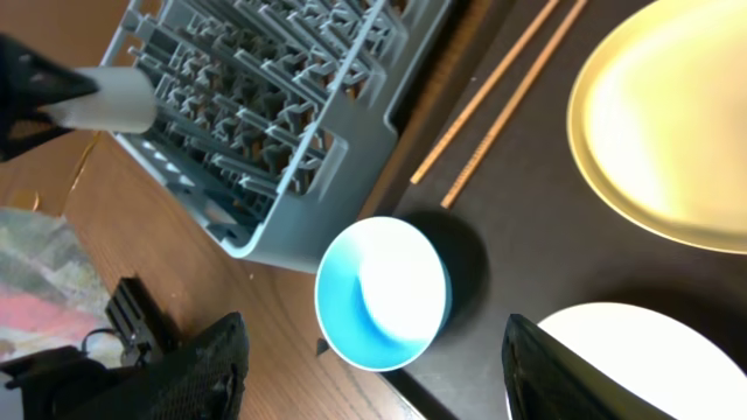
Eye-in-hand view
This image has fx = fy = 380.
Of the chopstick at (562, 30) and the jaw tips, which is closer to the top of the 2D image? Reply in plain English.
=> The chopstick at (562, 30) is nearer the top of the 2D image than the jaw tips.
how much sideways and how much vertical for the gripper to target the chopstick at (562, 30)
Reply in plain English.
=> The gripper is lined up with the chopstick at (562, 30) once it moves 15.7 cm to the right and 7.6 cm up.
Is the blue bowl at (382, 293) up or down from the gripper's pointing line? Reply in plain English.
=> For pointing at the blue bowl at (382, 293), the required vertical shift in gripper coordinates is down.
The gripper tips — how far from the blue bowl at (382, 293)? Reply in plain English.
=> Straight-line range from the fingertips to the blue bowl: 25.3 cm.
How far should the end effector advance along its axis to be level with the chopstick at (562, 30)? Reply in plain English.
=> The approach-axis offset between the TCP and the chopstick at (562, 30) is 27.4 cm.
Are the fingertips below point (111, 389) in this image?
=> No.
